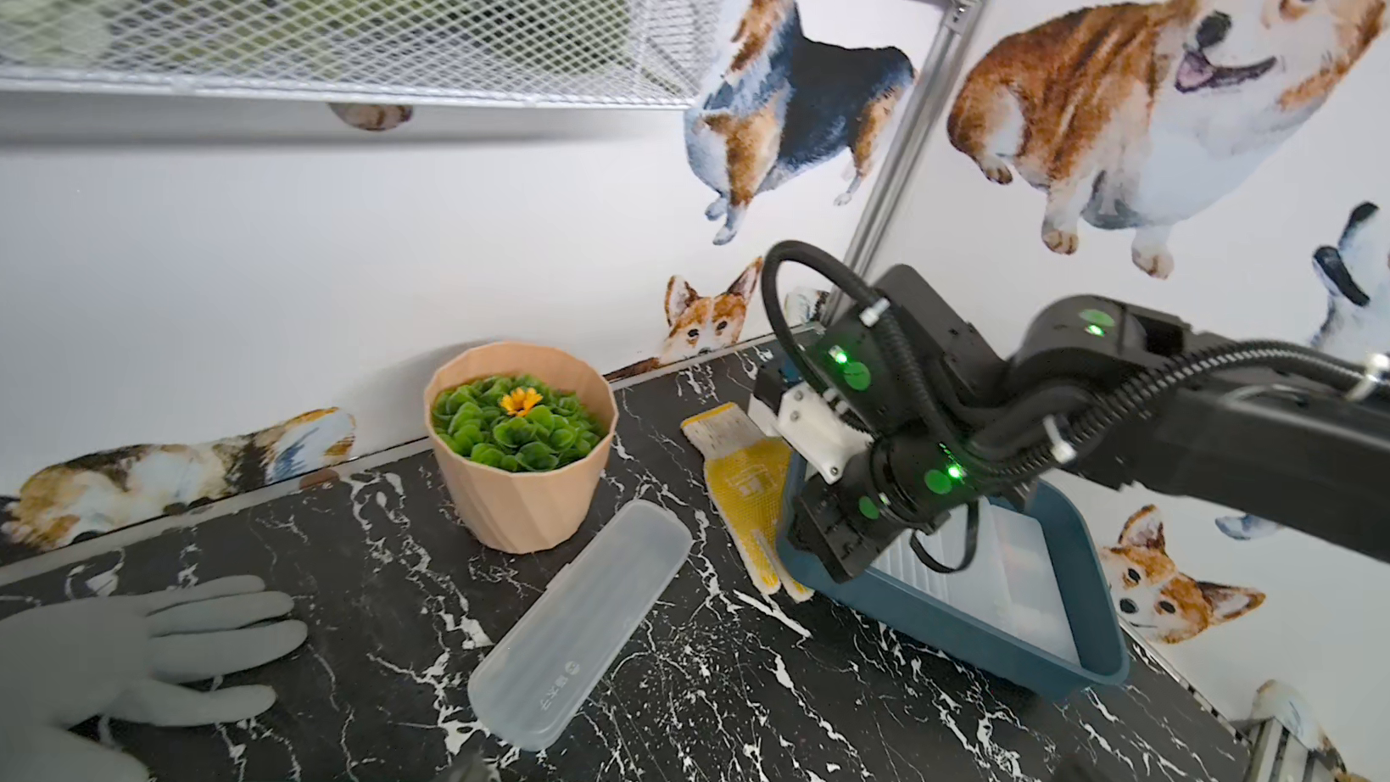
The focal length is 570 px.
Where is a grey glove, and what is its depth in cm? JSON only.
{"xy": [128, 635], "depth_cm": 35.0}
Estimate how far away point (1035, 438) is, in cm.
24.7
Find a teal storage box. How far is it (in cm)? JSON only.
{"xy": [903, 607], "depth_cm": 50.3}
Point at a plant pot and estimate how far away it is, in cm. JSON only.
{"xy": [524, 511], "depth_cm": 42.7}
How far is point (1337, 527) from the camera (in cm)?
22.8
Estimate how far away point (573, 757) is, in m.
0.406
